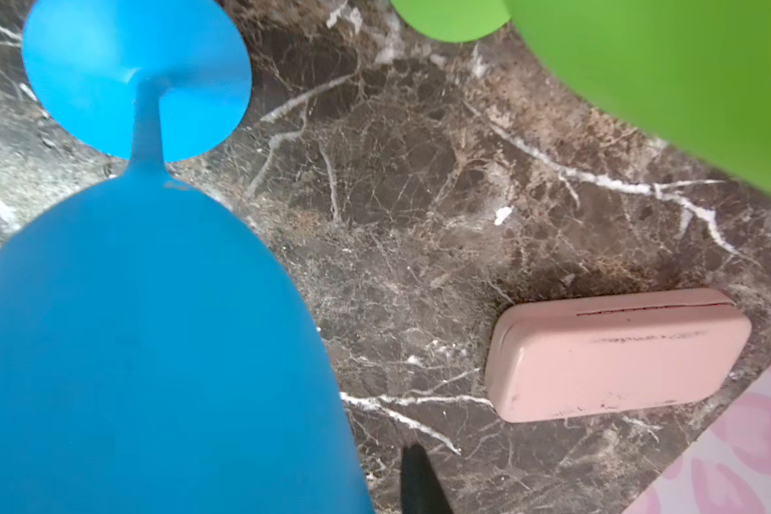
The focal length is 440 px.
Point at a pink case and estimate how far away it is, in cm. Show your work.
Location: (619, 353)
Edges: (487, 366), (746, 340)
Size in the image = √((746 - 487)² + (366 - 340)²) = 260 px
True size ≈ 16.5 cm
Distance from the camera = focal length × true size / size in the image = 440 × 16.5 / 260 = 27.9 cm
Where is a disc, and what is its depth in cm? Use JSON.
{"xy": [85, 38], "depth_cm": 14.1}
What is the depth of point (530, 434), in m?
0.328
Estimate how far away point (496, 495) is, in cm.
35.5
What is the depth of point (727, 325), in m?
0.267
